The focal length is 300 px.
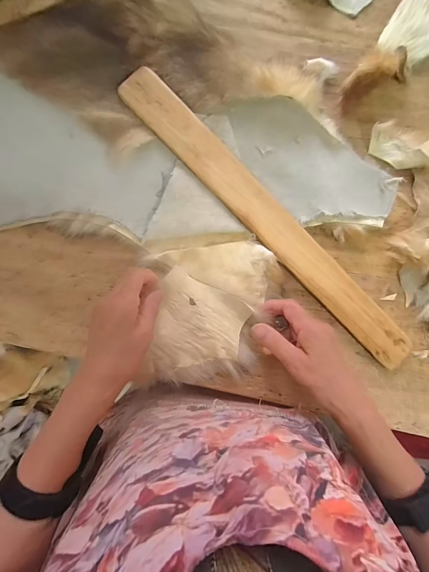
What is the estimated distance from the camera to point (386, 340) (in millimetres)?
387

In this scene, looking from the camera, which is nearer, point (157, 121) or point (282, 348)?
point (282, 348)

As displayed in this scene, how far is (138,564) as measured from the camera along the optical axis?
16.6 cm

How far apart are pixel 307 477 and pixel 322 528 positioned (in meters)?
0.03

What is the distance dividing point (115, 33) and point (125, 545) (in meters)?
0.50

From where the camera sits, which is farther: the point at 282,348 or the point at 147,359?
the point at 147,359

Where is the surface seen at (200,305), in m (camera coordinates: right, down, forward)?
(-0.018, 0.024, 0.374)

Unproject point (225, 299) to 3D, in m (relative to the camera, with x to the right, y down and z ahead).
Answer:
(0.013, 0.017, 0.379)

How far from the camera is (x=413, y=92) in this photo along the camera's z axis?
16.16 inches

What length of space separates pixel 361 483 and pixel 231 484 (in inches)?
6.12

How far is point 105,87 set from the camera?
371 mm

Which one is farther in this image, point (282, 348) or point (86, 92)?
point (86, 92)

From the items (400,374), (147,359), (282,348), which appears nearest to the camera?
(282,348)

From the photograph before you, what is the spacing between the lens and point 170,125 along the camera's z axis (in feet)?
1.21

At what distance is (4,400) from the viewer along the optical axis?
3.334 feet

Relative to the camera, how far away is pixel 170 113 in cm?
36.7

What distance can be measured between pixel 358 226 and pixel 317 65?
222 millimetres

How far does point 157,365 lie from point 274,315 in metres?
0.15

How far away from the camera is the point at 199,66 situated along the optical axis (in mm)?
364

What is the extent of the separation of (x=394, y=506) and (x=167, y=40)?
0.55 metres

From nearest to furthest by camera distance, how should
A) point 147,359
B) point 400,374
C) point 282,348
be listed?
point 282,348 → point 147,359 → point 400,374

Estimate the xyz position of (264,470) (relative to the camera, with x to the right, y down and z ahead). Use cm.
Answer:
(3.4, 12.8, 20.6)

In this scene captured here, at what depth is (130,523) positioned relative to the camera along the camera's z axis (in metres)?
0.19
